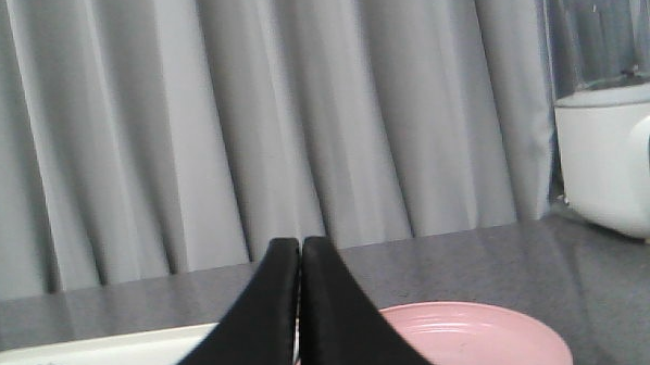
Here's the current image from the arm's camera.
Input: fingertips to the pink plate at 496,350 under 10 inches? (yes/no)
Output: no
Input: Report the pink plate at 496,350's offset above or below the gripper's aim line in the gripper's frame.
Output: down 9.3 inches
